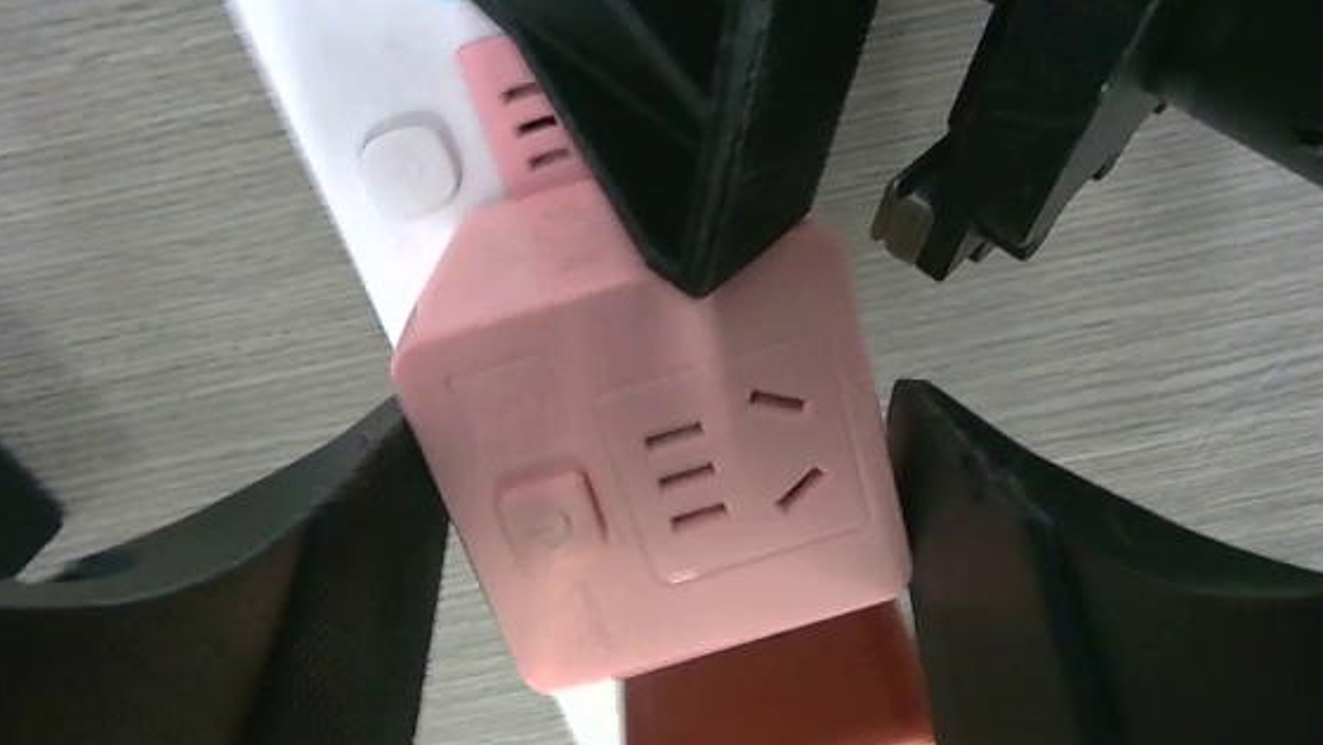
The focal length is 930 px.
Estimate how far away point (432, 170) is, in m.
0.163
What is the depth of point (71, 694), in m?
0.052
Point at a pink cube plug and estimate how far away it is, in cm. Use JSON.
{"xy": [685, 496], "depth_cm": 11.9}
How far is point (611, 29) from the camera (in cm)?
10.9
